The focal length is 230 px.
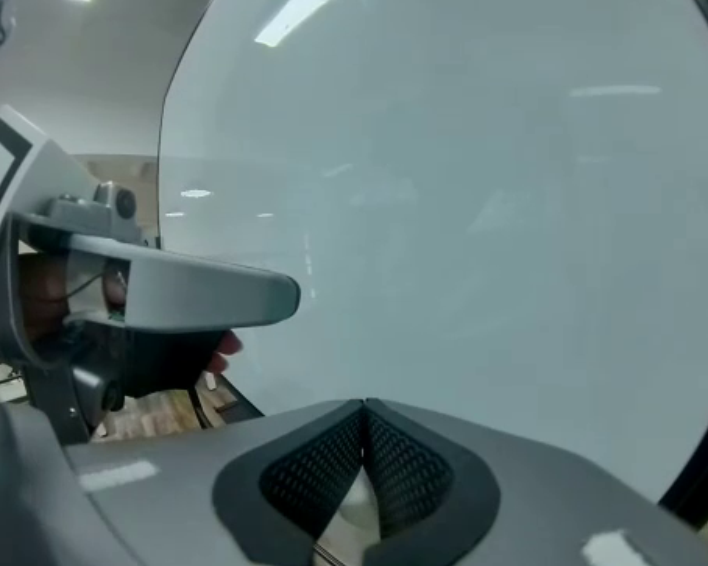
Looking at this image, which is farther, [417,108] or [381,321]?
[381,321]

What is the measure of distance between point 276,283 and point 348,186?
94 mm

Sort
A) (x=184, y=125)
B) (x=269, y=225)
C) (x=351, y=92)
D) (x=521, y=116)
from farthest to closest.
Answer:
(x=184, y=125) → (x=269, y=225) → (x=351, y=92) → (x=521, y=116)

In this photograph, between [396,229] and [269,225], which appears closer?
[396,229]

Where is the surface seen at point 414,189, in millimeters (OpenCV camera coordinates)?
(35, -55, 131)

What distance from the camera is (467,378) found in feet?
0.411

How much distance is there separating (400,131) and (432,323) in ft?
0.392

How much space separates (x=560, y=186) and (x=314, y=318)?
202 millimetres

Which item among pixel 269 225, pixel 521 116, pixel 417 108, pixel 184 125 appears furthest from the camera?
pixel 184 125

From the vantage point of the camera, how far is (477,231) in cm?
11.1

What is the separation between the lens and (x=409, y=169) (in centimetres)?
13.0

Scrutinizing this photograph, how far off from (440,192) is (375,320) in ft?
0.311

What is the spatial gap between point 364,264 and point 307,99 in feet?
0.517

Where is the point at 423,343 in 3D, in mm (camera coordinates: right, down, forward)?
(44, 38, 142)

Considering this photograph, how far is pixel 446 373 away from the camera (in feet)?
0.440

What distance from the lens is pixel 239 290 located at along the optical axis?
96 millimetres

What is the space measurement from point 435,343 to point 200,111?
56.0cm

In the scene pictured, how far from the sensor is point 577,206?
0.257 feet

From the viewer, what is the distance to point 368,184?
0.500ft

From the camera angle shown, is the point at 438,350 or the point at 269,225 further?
the point at 269,225

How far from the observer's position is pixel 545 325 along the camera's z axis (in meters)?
0.096

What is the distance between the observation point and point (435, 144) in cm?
11.6

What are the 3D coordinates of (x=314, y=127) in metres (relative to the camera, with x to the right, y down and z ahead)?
(-0.035, -0.132, 0.178)
